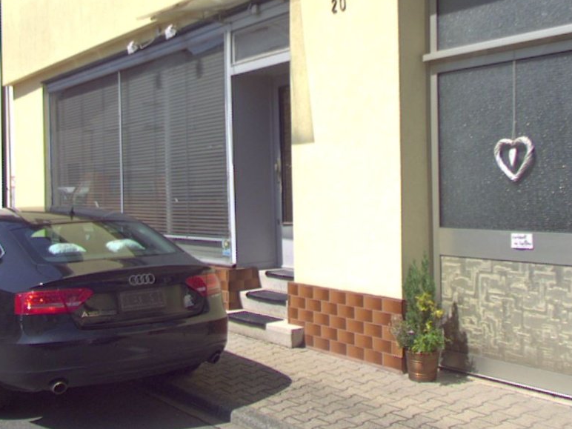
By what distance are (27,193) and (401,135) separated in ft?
27.3

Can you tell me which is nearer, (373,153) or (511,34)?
(511,34)

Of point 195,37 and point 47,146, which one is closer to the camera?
point 195,37

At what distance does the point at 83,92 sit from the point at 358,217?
20.5ft

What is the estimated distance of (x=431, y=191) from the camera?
5.87 m

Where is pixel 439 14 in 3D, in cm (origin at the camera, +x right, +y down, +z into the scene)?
(115, -149, 579)

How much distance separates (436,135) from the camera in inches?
231

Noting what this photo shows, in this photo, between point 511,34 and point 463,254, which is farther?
point 463,254

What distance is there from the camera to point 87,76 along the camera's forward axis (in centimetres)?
1024

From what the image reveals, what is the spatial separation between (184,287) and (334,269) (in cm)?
168

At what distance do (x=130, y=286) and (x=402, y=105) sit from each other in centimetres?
246

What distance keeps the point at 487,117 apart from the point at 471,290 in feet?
4.29

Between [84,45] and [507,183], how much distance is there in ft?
20.8

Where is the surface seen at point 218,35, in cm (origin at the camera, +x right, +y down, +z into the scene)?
(-72, -183, 770)

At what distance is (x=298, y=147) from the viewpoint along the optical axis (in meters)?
6.59

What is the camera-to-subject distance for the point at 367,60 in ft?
19.4

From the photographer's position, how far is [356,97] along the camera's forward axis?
6021 millimetres

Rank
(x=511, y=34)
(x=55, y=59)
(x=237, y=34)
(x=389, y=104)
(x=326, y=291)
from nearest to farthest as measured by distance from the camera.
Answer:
1. (x=511, y=34)
2. (x=389, y=104)
3. (x=326, y=291)
4. (x=237, y=34)
5. (x=55, y=59)

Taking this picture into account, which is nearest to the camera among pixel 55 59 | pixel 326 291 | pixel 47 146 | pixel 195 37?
pixel 326 291

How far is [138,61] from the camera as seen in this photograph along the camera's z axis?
9022 mm

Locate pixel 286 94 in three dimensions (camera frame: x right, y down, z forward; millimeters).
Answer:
(-15, -1238, 7847)

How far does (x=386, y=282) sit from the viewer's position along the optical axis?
5.86 meters

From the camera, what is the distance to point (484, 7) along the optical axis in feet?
19.3
